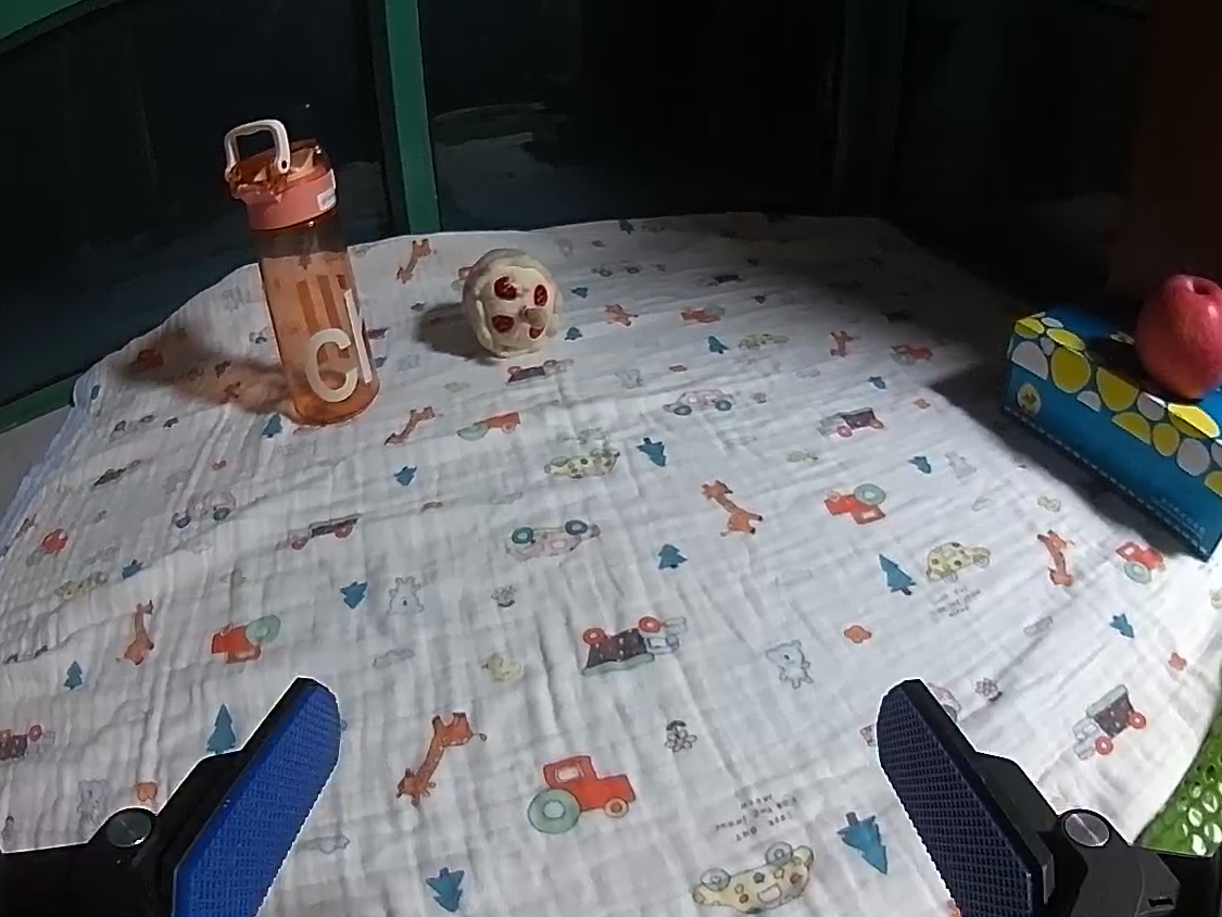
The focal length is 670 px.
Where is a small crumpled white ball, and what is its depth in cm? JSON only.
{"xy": [512, 301], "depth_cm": 51.7}
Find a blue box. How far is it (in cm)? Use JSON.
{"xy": [1147, 435], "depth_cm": 34.7}
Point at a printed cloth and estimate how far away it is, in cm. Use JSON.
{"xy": [562, 577], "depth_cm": 36.3}
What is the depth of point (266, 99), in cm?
51.8
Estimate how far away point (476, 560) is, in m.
0.375
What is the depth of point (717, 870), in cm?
23.4
